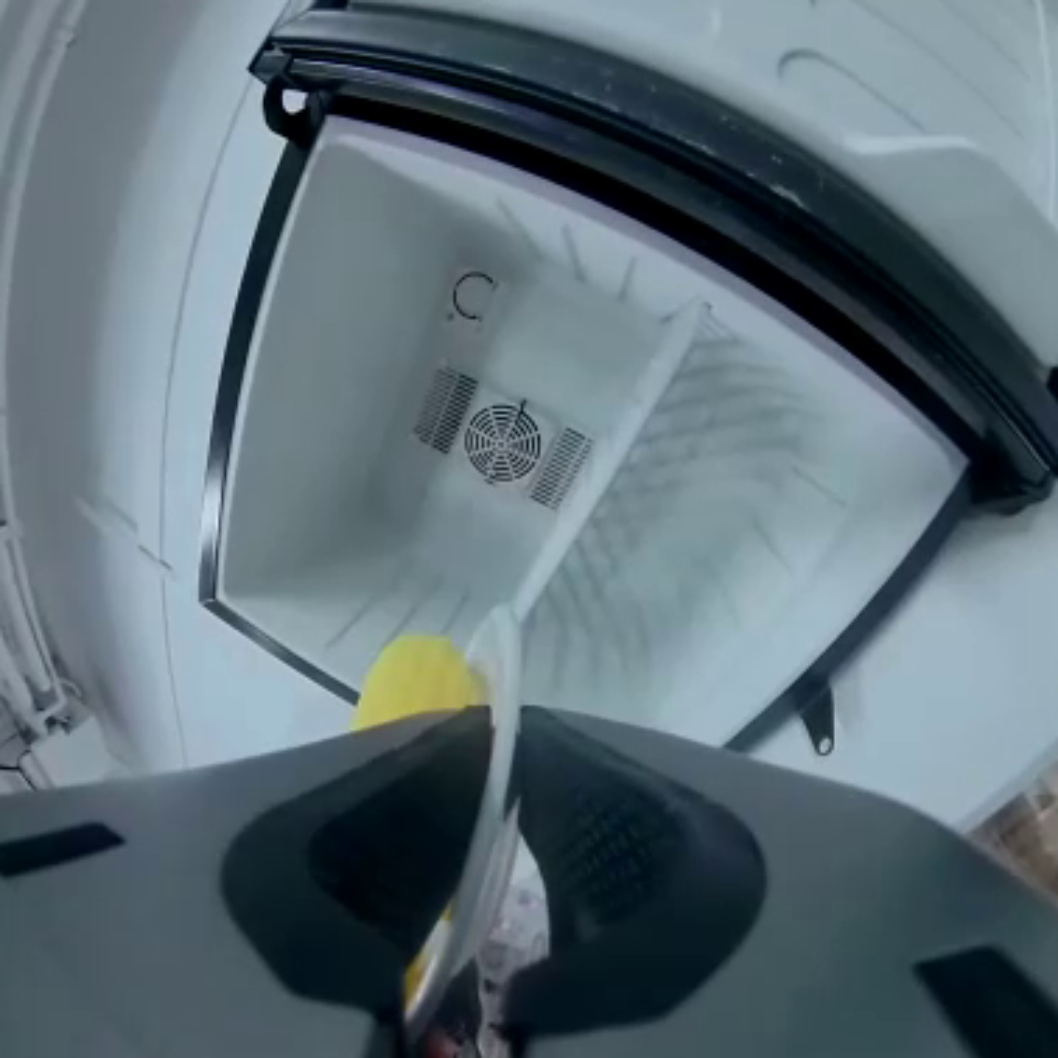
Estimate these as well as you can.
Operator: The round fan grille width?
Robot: 81 mm
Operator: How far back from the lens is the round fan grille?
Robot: 425 mm
